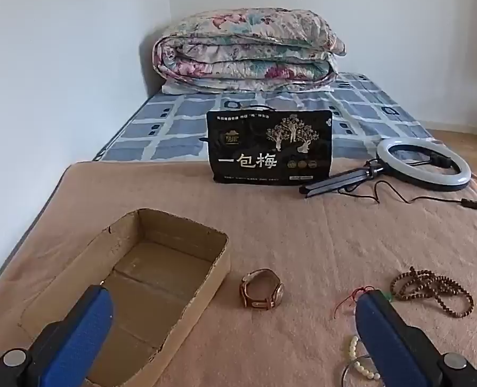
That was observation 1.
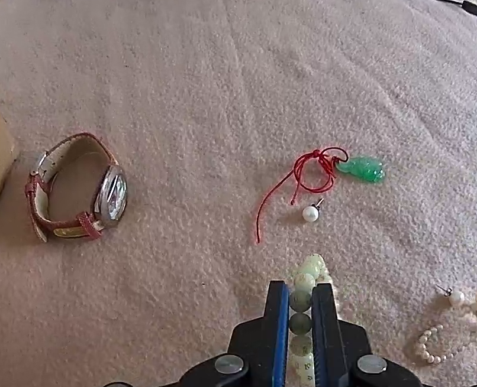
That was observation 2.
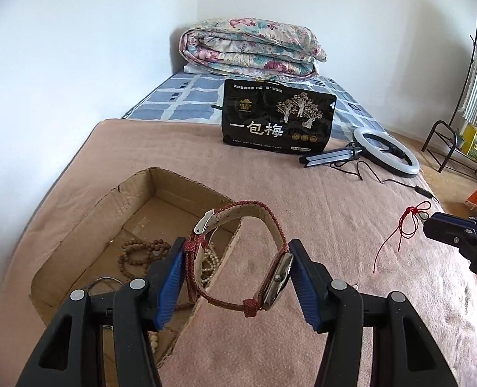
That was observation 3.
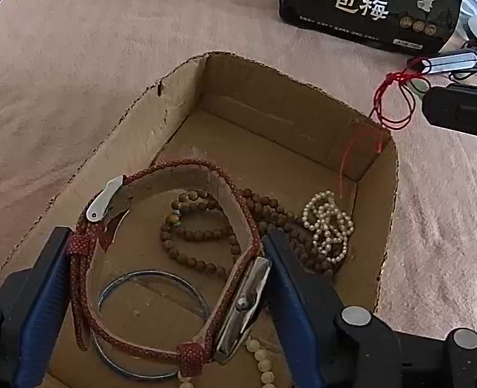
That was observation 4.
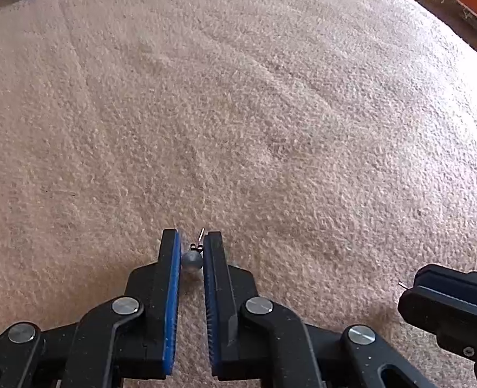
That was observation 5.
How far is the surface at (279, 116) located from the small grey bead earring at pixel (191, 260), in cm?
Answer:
9.4 cm
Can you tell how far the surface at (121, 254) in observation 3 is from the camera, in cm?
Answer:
25.3 cm
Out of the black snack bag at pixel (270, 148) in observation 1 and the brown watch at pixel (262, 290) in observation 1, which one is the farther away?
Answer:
The black snack bag
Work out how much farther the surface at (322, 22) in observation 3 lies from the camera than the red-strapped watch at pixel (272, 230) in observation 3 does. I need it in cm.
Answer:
93.4 cm
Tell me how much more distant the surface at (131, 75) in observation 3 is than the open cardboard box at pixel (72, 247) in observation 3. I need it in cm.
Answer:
37.5 cm
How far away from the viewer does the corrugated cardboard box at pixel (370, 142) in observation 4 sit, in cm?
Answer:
29.5 cm
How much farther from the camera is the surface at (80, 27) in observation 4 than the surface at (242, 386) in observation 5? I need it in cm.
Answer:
26.1 cm
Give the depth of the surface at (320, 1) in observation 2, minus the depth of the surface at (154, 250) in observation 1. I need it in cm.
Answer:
-17.3 cm
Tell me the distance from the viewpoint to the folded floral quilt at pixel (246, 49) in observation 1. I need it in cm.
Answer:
116.8 cm
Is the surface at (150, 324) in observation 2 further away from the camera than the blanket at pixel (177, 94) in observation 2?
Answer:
No
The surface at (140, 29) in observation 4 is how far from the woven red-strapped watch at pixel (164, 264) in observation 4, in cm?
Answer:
26.7 cm
